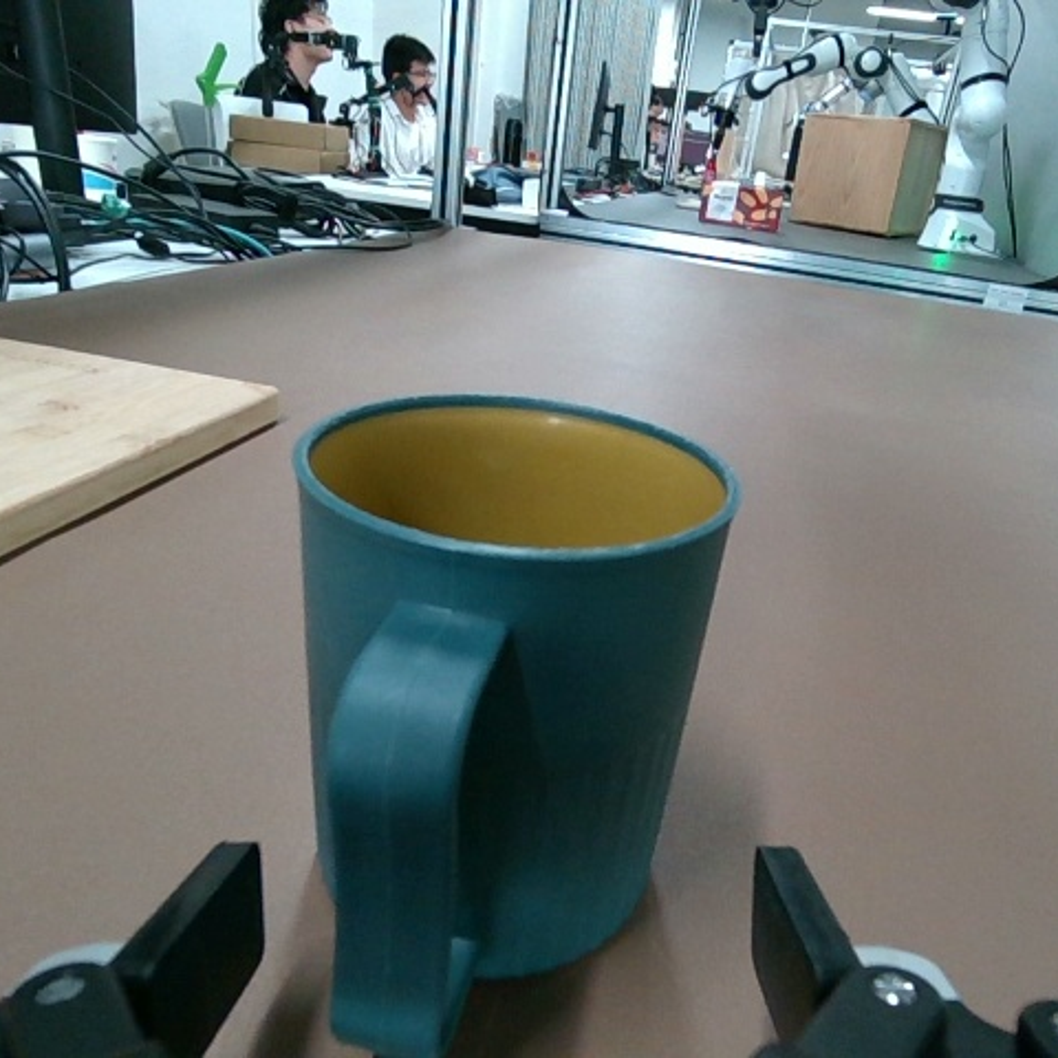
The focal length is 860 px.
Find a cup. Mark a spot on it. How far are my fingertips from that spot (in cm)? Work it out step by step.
Where the fingertips would meet: at (510, 861), depth ≈ 16.4 cm
Cup: at (510, 552), depth ≈ 12.6 cm
Ahead = object depth - fingertip depth = 12.6 - 16.4 = -3.8 cm
Right of the fingertips ≈ 0.2 cm
Down from the fingertips ≈ -6.0 cm
Straight-line distance = sqrt(ahead^2 + right^2 + down^2) = sqrt((-3.8)^2 + 0.2^2 + (-6.0)^2) = 7.1 cm
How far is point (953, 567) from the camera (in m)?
0.380
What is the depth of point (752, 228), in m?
2.296
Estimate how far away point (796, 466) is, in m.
0.488
